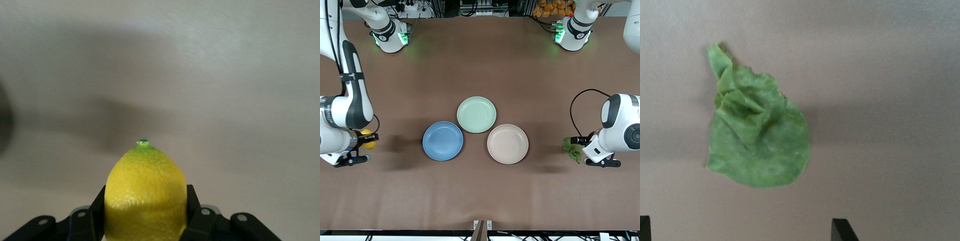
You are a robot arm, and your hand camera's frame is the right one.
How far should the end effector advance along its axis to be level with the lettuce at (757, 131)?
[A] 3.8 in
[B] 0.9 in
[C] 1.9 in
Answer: [A]
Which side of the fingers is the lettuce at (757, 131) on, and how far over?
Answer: Right 0.3 in.
